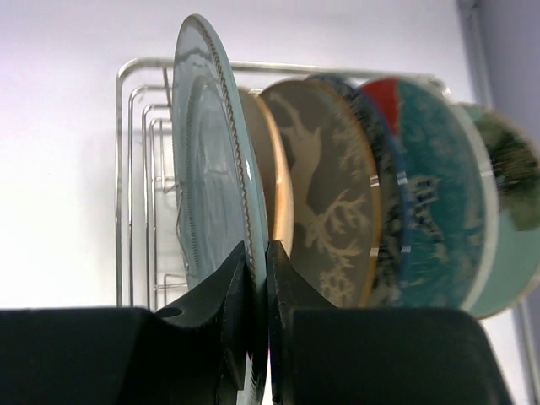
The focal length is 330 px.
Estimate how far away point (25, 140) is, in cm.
34.5
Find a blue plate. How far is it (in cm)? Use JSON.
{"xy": [450, 180], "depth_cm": 22.1}
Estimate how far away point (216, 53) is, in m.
0.134
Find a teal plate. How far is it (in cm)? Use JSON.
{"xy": [512, 152], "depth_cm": 25.7}
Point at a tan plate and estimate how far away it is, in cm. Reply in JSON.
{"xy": [263, 131], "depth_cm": 20.2}
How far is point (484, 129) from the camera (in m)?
0.274
